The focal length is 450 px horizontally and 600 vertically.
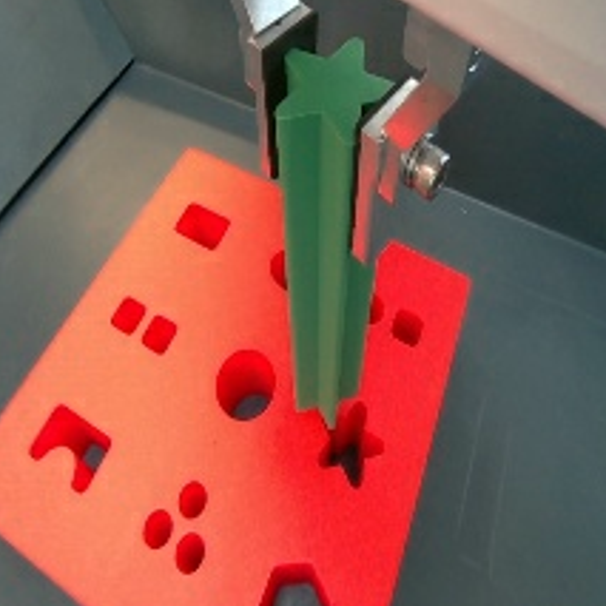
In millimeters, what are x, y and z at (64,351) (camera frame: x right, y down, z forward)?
(-149, 22, 276)

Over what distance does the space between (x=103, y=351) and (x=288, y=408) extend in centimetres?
11.9

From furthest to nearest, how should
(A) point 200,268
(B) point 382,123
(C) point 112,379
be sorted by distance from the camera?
(A) point 200,268 → (C) point 112,379 → (B) point 382,123

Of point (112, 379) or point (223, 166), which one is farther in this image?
point (223, 166)

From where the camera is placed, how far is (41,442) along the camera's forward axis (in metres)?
0.26

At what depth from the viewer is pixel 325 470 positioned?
0.24 metres

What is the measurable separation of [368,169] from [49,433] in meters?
0.24

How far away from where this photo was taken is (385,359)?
273 millimetres

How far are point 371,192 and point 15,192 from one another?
15.39 inches

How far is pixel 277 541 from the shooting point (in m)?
0.23

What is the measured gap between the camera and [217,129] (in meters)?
0.43

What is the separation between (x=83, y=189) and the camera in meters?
0.40

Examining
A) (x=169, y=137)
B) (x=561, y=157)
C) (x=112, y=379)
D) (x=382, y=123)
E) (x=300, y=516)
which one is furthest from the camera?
(x=169, y=137)

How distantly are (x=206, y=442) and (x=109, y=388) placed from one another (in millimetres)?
66

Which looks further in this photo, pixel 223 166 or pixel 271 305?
pixel 223 166

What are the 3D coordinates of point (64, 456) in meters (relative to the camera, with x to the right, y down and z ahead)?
(-0.133, 0.064, 0.248)

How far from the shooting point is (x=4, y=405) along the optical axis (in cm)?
31.2

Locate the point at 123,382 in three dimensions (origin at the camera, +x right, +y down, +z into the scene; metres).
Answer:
(-0.107, 0.036, 0.267)

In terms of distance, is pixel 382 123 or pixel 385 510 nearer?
pixel 382 123

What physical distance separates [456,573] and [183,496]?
0.540 ft

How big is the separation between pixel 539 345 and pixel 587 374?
0.04 metres

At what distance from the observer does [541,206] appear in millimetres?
367

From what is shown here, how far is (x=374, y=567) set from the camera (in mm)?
225
